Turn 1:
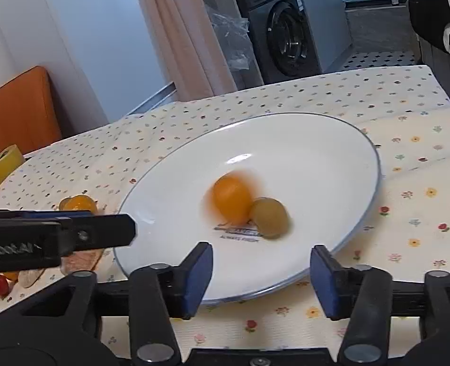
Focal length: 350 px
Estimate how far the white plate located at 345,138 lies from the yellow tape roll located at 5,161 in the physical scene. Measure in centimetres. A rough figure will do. 63 centimeters
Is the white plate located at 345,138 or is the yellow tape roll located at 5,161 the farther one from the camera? the yellow tape roll
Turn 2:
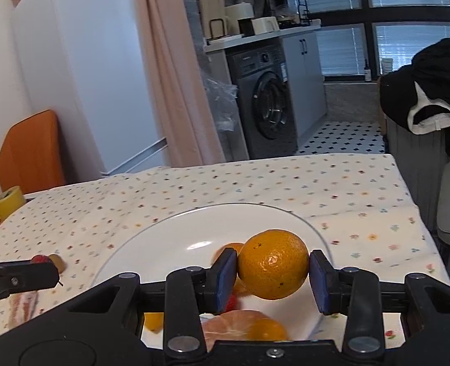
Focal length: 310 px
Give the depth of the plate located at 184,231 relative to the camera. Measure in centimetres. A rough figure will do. 31 centimeters
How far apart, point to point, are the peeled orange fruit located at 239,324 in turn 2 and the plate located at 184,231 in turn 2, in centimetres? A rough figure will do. 13 centimeters
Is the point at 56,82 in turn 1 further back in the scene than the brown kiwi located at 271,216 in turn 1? yes
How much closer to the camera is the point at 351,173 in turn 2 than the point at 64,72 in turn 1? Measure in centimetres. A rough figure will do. 70 centimeters
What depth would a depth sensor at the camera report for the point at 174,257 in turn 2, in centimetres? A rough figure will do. 30 centimeters
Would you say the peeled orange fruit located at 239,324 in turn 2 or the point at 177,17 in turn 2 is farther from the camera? the point at 177,17 in turn 2
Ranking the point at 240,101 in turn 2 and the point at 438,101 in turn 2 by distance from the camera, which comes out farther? the point at 240,101 in turn 2
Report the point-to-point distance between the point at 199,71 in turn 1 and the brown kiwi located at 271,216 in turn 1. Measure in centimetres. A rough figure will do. 117 centimeters
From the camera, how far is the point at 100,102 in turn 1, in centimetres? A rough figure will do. 109 centimeters
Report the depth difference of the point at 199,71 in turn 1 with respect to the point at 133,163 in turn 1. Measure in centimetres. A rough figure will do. 87 centimeters
